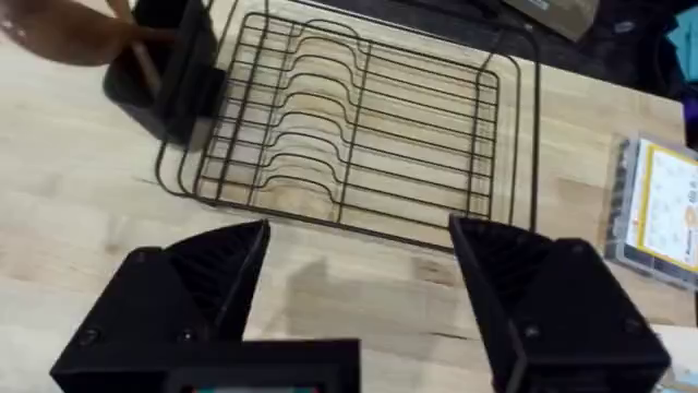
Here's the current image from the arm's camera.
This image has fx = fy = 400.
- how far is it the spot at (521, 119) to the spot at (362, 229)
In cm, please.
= 30.0
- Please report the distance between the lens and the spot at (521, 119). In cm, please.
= 59.0
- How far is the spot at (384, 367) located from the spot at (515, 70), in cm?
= 46.8
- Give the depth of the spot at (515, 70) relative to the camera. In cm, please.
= 61.2
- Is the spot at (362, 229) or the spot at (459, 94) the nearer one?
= spot at (362, 229)
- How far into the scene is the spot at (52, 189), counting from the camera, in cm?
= 46.4
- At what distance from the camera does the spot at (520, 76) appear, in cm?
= 61.1
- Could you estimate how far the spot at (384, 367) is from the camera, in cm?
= 46.8
